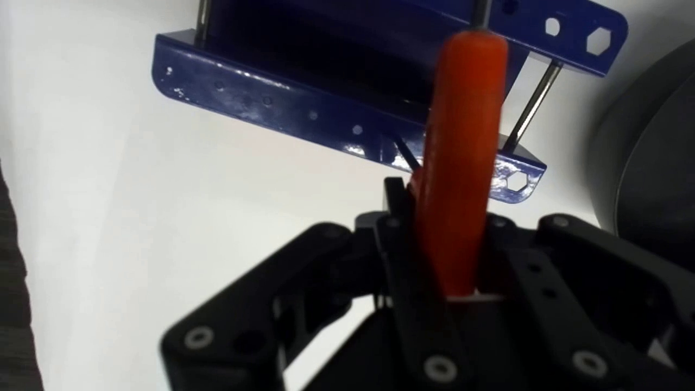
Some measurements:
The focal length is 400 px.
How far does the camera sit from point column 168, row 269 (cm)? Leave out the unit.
33.4
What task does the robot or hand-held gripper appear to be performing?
Handling a tool near a rack
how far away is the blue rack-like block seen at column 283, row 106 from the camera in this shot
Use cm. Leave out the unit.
20.4
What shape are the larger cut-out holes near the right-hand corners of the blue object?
The larger cut-out holes are hexagonal.
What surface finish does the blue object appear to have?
Smooth and glossy
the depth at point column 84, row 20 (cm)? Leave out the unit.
25.0
